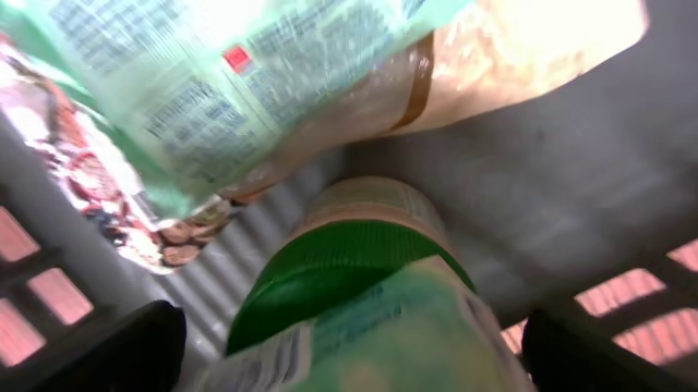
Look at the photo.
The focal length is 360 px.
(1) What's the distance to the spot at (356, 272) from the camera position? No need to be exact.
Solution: 75 mm.
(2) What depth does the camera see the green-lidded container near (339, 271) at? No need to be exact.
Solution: 75 mm.
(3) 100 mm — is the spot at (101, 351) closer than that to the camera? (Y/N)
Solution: Y.
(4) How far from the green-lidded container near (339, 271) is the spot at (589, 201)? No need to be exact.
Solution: 128 mm.
